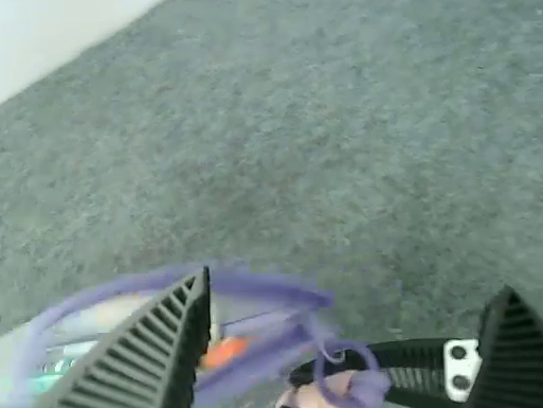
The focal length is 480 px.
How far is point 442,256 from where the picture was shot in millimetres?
373

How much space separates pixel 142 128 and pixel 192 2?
16.9cm

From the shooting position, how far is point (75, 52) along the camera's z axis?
0.480 meters

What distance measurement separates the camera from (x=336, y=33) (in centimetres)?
48.5

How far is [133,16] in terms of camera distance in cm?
50.2

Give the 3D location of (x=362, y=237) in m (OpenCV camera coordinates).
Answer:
(0.072, 0.027, 0.381)

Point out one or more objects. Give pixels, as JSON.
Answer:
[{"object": "clear pouch", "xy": [111, 316]}]

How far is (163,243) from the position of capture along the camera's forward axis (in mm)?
383

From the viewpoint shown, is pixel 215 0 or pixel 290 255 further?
pixel 215 0

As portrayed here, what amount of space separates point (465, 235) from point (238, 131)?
208 millimetres

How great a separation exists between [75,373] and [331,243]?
305 millimetres

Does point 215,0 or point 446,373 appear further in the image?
point 215,0

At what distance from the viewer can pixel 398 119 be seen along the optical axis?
1.423 feet

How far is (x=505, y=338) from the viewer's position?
0.097 metres

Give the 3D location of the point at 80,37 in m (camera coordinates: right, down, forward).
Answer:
(-0.191, -0.167, 0.474)

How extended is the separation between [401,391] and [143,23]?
0.452 metres

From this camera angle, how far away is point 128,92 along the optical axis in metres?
0.457

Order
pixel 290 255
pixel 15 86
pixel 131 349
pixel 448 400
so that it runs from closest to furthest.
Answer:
1. pixel 131 349
2. pixel 448 400
3. pixel 290 255
4. pixel 15 86
